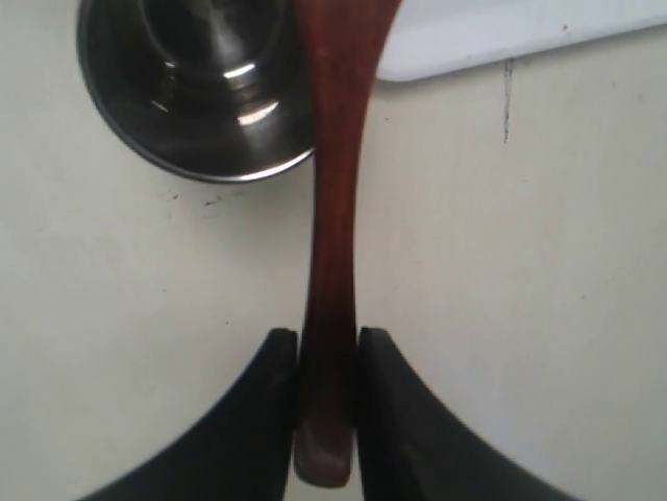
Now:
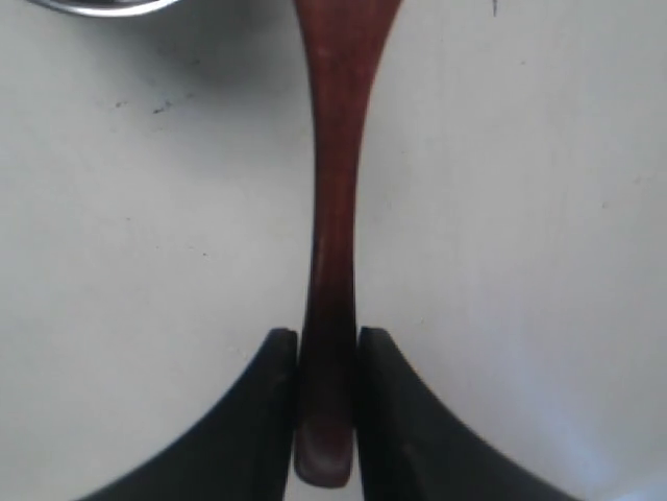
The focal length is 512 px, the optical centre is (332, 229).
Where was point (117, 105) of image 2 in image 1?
[174, 198]
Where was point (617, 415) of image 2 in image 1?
[578, 476]
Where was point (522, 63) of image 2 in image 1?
[524, 178]
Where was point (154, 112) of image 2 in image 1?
[205, 204]
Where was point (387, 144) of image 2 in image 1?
[401, 238]
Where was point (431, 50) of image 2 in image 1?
[449, 165]
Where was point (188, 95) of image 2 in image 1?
[237, 192]
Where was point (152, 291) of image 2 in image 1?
[175, 354]
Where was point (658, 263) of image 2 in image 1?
[625, 345]
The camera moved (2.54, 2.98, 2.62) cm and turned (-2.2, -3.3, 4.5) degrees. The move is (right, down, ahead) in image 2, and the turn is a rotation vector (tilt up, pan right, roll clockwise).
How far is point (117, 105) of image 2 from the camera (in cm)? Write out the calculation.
Match in image 1: (174, 198)
Lens distortion: small
Corrected for the turn = (174, 198) rotated by (2.2, 3.3, -4.5) degrees = (203, 190)
Shift in x = 203 - 117 = 86 px
Pixels from centre = 203 - 332 = -129 px
Depth = (focal length · move right - pixels from centre · move ahead) / shift = (512 · 2.54 - (-129) · 2.62) / 86 = (1300.48 - (-337.98)) / 86 = 1638.46 / 86 = 19.1 cm
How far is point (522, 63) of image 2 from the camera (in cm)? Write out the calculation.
Match in image 1: (524, 178)
Lens distortion: small
Corrected for the turn = (524, 178) rotated by (2.2, 3.3, -4.5) degrees = (554, 140)
Shift in y = 140 - 63 = 77 px
Pixels from centre = 140 - 229 = -89 px
Depth = (focal length · move down - pixels from centre · move ahead) / shift = (512 · 2.98 - (-89) · 2.62) / 77 = (1525.76 - (-233.18)) / 77 = 1758.94 / 77 = 22.8 cm
